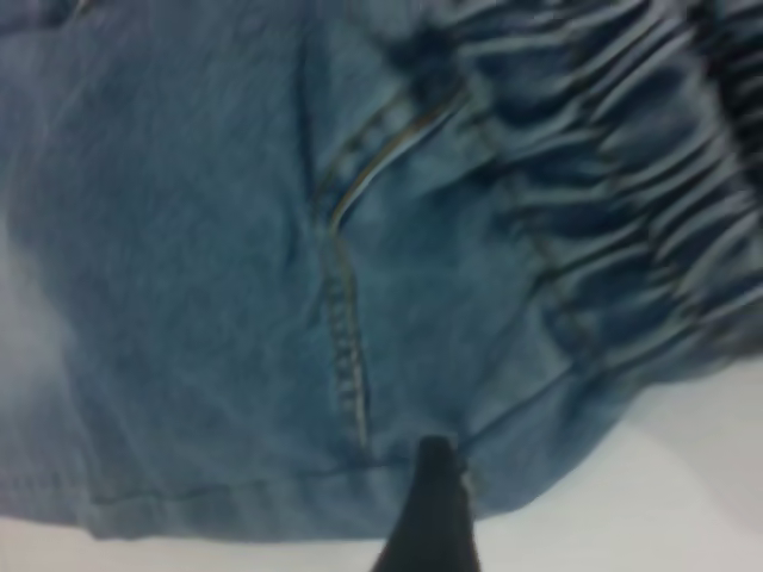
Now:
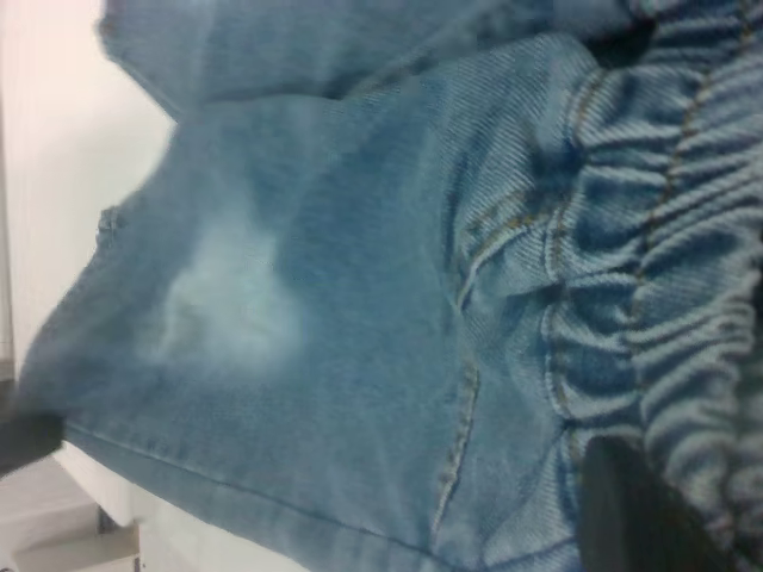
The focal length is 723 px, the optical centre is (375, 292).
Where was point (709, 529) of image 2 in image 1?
on the gripper
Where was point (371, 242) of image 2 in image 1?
[131, 186]
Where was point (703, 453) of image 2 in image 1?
on the gripper
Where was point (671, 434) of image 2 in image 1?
on the gripper
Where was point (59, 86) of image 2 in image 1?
out of view
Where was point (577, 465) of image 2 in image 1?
on the gripper
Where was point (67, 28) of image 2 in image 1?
out of view
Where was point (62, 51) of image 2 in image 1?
out of view
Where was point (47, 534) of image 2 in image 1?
out of view
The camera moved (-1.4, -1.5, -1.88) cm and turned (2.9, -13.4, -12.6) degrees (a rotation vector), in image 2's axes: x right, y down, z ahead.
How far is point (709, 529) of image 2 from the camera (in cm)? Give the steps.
Match in image 1: it moves with the camera, so can't triangulate
Depth by eye ≈ 11.0 cm
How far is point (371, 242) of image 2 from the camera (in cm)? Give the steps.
Match in image 1: (131, 186)
Lens distortion: small
Corrected for the turn = (131, 186) rotated by (-2.9, 13.4, 12.6) degrees = (332, 197)
Shift in y = 197 - 242 = -45 px
Pixels from centre = 197 - 292 = -95 px
Depth = (focal length · move down - pixels from centre · move ahead) / shift = (723 · (-1.5) - (-95) · (-1.88)) / (-45) = (-1084.5 - 178.6) / (-45) = -1263.1 / (-45) = 28.1 cm
